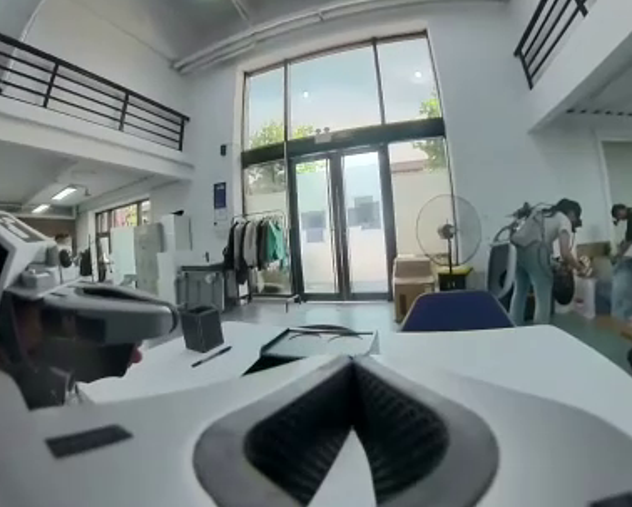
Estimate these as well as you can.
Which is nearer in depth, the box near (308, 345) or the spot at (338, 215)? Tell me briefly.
Closer: the box near (308, 345)
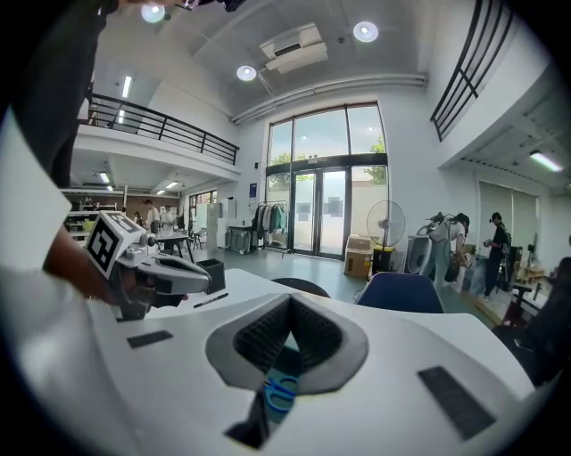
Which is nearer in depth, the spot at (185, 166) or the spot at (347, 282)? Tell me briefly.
Closer: the spot at (347, 282)
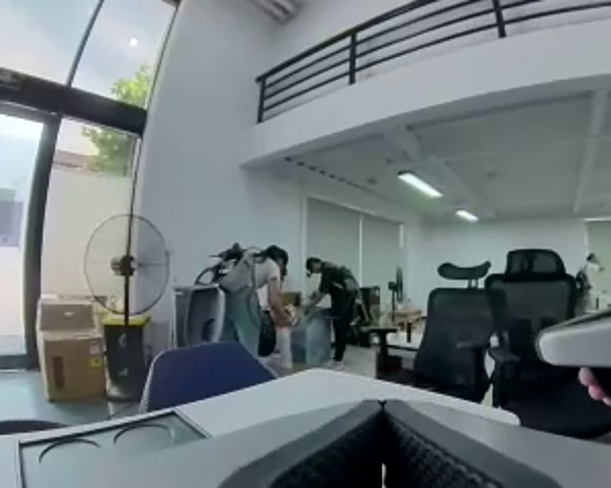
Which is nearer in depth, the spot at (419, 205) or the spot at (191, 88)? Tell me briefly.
Closer: the spot at (191, 88)
